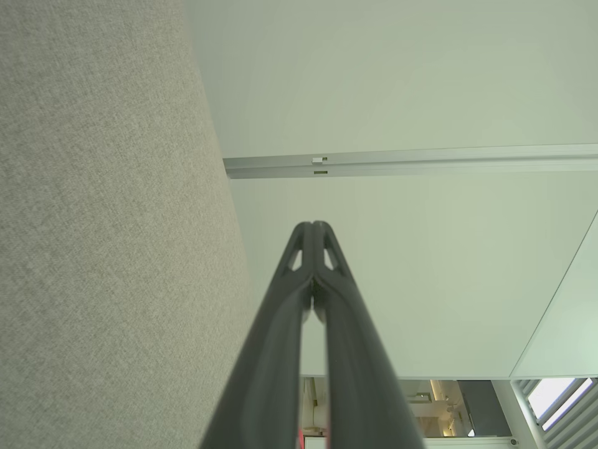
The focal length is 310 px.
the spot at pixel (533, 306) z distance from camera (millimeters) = 1006
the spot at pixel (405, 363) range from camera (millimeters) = 1227
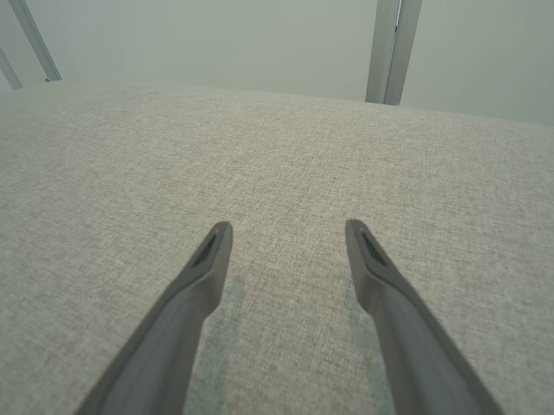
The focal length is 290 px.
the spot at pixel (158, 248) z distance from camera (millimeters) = 138
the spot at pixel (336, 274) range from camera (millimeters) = 120
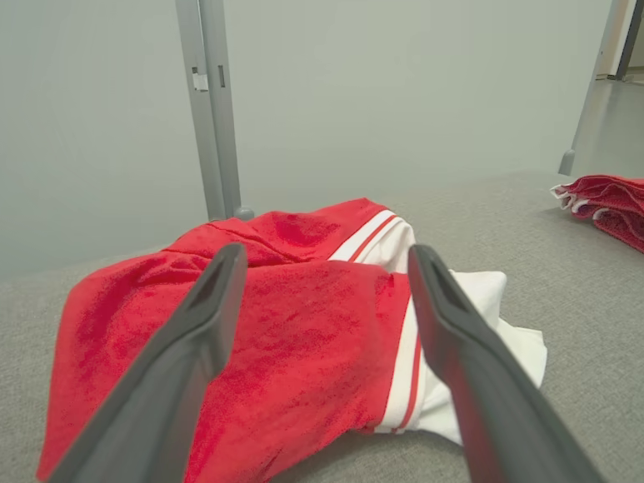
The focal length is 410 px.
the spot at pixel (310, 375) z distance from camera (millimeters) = 207
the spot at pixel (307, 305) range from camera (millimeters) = 223
